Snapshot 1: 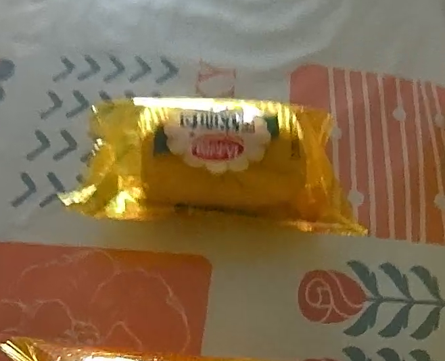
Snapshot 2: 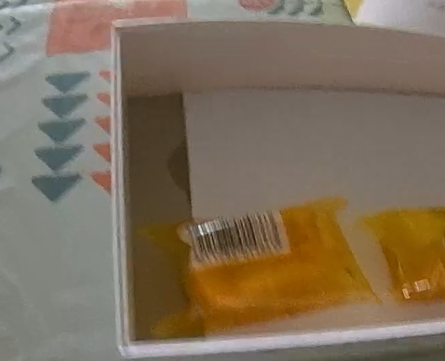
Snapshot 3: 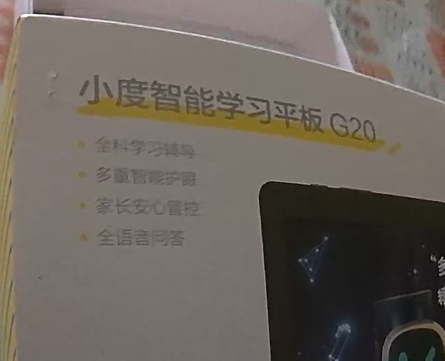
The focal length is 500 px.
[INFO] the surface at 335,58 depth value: 40.8 centimetres
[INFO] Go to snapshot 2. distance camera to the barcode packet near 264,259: 23.0 centimetres
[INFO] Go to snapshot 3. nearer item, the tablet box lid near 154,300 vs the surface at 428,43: the tablet box lid near 154,300
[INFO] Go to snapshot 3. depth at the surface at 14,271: 11.3 centimetres
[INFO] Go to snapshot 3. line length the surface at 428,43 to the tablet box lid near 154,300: 64.3 centimetres
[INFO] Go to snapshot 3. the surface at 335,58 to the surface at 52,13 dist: 22.6 centimetres
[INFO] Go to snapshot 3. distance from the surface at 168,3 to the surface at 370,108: 25.1 centimetres
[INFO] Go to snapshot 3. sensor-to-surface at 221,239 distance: 13.7 centimetres
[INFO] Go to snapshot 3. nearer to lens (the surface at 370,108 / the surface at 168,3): the surface at 370,108
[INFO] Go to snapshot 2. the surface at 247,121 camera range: 30.8 centimetres
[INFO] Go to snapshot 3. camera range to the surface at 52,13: 36.0 centimetres
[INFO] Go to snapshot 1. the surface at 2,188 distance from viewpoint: 22.6 centimetres
